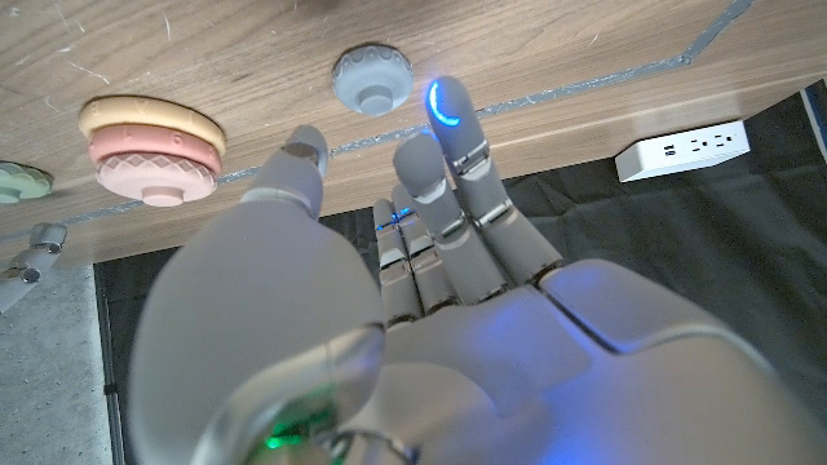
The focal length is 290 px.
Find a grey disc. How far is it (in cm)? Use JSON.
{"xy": [371, 79], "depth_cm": 20.0}
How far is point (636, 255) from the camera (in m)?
0.488
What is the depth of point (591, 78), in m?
0.266
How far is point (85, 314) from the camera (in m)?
0.769
